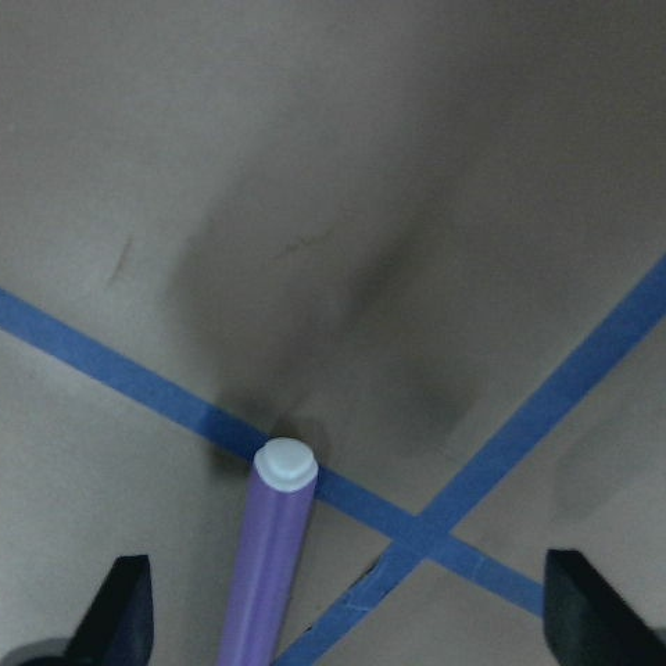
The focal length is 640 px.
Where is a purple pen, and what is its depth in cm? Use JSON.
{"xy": [285, 468], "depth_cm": 15.2}
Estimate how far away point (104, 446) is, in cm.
16.7
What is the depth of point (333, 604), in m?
0.188
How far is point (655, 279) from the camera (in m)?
0.136
